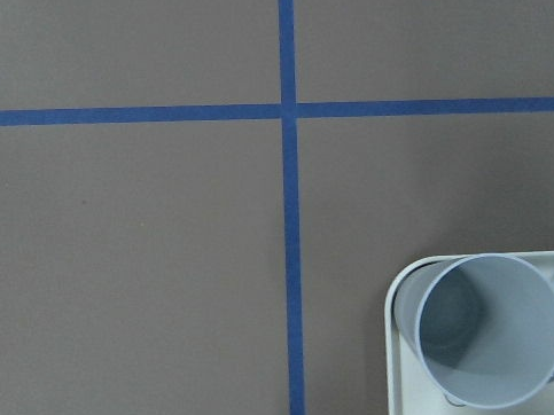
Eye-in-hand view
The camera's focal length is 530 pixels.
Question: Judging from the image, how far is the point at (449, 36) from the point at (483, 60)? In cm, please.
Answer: 2.8 cm.

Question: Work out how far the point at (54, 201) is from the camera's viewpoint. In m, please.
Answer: 0.342 m.

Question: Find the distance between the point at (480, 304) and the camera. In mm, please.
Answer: 340 mm.

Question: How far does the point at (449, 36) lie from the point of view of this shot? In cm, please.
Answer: 35.9 cm.

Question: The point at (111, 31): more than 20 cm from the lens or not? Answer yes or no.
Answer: Yes.

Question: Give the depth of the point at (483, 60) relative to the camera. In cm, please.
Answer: 35.9 cm.

